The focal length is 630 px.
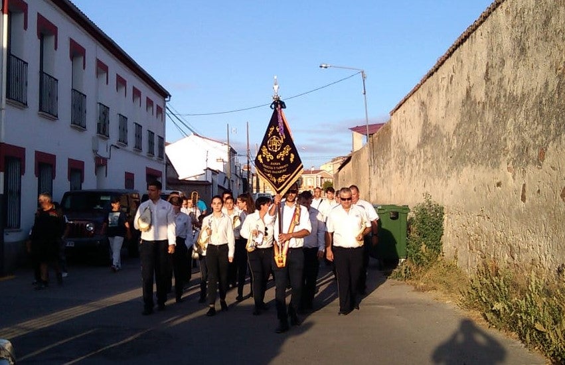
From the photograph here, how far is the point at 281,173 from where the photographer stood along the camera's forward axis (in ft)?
33.4

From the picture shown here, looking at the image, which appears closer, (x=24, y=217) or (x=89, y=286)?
(x=89, y=286)

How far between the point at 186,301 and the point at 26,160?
26.1ft

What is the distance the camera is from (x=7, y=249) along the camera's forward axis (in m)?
14.8

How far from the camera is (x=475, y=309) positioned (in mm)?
8977

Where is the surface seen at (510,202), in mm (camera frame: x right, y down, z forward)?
(3321, 294, 9141)

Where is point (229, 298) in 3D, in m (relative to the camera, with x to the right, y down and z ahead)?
(-0.94, 2.07, 11.16)

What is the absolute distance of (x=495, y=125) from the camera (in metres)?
9.86

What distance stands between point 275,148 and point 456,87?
4.18 m

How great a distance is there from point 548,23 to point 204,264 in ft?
20.7

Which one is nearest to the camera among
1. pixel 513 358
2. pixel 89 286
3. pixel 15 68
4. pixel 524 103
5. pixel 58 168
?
pixel 513 358

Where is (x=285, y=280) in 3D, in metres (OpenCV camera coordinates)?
(0.05, 1.34, 8.62)

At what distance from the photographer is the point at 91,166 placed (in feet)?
71.8

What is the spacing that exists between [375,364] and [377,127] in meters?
34.5

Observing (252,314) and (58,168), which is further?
(58,168)

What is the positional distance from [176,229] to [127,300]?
1.47 metres

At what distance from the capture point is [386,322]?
887cm

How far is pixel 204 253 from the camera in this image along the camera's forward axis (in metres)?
10.1

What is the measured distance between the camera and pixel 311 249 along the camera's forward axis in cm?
1028

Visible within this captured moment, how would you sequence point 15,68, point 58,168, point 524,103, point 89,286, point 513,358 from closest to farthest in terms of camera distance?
point 513,358 → point 524,103 → point 89,286 → point 15,68 → point 58,168

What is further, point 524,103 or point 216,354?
point 524,103

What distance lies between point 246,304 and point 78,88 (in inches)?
518

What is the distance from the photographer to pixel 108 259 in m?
16.2
